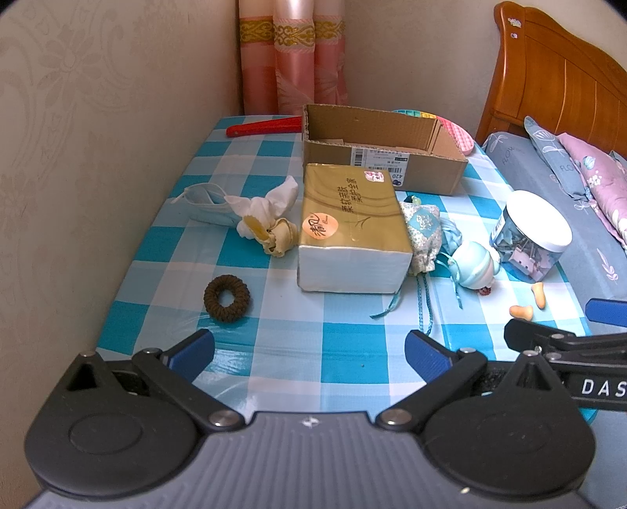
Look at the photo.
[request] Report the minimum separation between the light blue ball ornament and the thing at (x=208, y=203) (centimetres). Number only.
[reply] 21.6
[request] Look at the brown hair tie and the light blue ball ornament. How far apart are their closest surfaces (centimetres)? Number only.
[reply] 18.8
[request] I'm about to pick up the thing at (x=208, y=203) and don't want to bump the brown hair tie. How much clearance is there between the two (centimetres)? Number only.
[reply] 6.6
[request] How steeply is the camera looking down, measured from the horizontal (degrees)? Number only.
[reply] 48
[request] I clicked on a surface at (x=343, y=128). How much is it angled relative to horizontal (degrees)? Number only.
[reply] 89
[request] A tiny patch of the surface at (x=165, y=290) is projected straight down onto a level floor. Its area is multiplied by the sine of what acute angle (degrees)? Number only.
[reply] 90
